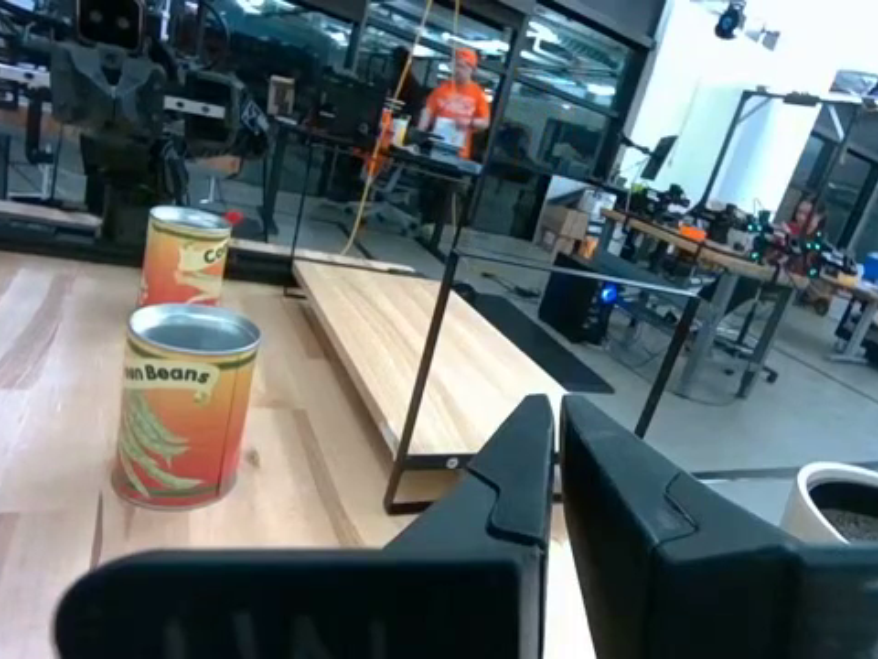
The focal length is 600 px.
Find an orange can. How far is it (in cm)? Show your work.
Position in the image: (185, 403)
Edge pixels: (178, 508), (196, 304)
Span in pixels = √((196 − 178)² + (508 − 304)²) = 205 px
Physical span ≈ 11.4 cm
Distance = focal length × physical span ÷ span in pixels = 600 × 11.4 ÷ 205 = 33.4 cm
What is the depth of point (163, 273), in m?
0.512
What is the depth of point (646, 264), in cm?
388.6
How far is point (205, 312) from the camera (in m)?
0.349
